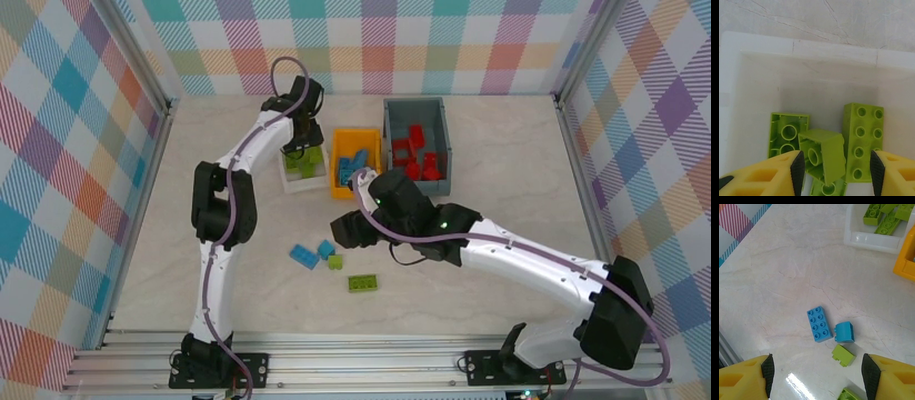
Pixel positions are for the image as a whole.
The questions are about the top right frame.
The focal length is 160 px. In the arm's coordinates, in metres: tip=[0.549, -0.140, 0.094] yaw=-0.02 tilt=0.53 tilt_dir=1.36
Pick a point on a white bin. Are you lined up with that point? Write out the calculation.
White bin: at (831, 53)
Spot straight below the gripper: (833, 149)
Offset right in the image: about -0.005 m
Offset up in the image: about 0.059 m
Image right, in the arm's axes = (cos(yaw), sin(yaw)) = (cos(-0.02), sin(-0.02)) = (1.000, -0.020)
Image up, in the arm's axes = (-sin(yaw), cos(yaw)) = (0.020, 1.000)
Move = offset right * image right + offset up * image up = -0.005 * (1.000, -0.020) + 0.059 * (0.020, 1.000) = (-0.004, 0.059) m
Target = tip + move = (0.549, -0.140) + (-0.004, 0.059) = (0.545, -0.081) m
Length of the move = sqrt((-0.004)^2 + 0.059^2) = 0.059 m
Lined up (within 0.02 m)? 0.059 >= 0.02, so no
